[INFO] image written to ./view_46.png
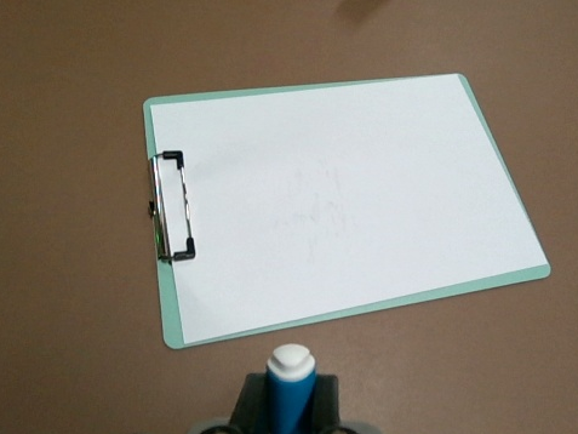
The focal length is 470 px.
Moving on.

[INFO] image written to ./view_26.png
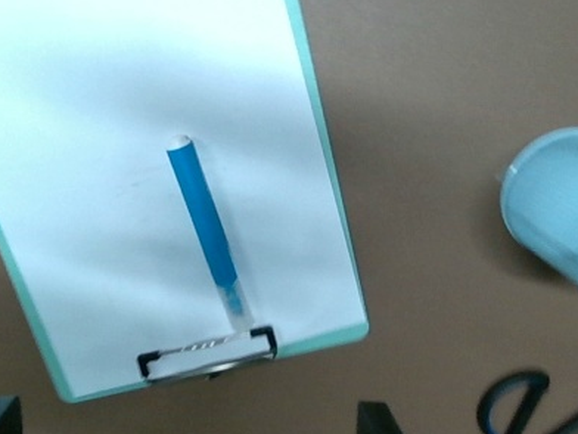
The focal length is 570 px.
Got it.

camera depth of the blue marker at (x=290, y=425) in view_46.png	14.2 cm
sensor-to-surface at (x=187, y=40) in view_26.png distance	32.7 cm
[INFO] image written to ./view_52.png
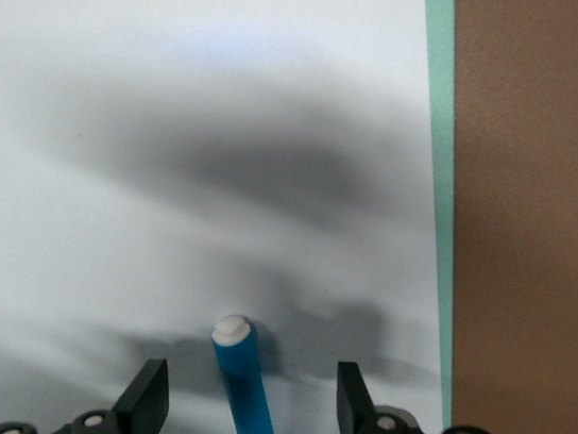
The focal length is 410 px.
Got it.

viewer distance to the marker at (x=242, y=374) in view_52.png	15.9 cm
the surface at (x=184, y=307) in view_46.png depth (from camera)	33.5 cm
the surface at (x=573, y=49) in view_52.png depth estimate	14.1 cm
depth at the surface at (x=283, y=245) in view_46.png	36.4 cm
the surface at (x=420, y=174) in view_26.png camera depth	36.6 cm
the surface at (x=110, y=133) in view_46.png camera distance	40.3 cm
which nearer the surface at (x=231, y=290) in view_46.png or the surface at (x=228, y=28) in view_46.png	The surface at (x=231, y=290) in view_46.png
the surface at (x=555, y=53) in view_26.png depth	35.0 cm
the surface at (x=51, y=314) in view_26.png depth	37.3 cm
